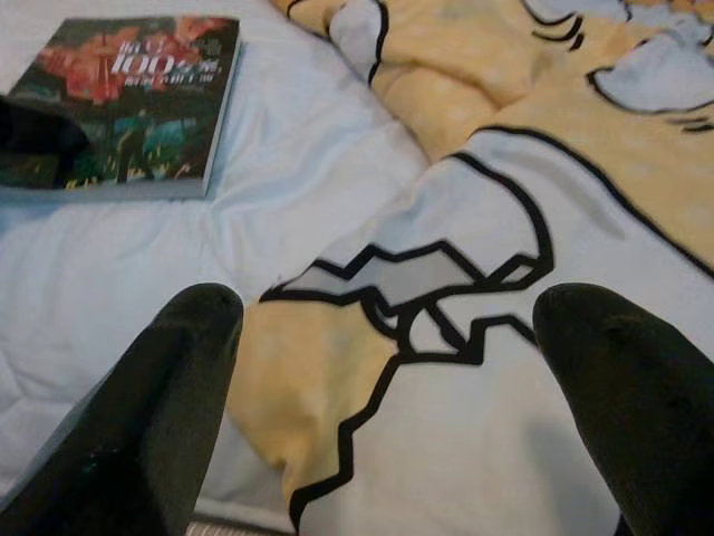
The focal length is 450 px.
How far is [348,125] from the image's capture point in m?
0.317

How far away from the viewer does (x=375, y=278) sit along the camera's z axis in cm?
20.3

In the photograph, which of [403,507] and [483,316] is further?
[483,316]

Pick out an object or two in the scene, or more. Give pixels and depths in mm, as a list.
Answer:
- blanket (534, 223): 202 mm

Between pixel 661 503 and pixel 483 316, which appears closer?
pixel 661 503

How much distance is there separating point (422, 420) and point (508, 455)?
0.031 meters

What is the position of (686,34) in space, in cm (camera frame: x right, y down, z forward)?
(23.7, -16.5, 32.0)

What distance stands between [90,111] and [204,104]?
75mm

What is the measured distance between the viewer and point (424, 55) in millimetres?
302

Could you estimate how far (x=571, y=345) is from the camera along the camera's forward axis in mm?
88

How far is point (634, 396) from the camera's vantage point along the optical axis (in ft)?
0.233

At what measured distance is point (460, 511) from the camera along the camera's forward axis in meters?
0.145

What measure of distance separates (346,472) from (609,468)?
104mm

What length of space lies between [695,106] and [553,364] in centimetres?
23.9

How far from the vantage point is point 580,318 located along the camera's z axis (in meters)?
0.085

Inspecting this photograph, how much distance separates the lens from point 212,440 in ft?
0.277

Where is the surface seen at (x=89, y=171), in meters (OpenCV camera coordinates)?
(-0.158, -0.056, 0.267)

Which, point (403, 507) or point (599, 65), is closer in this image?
point (403, 507)
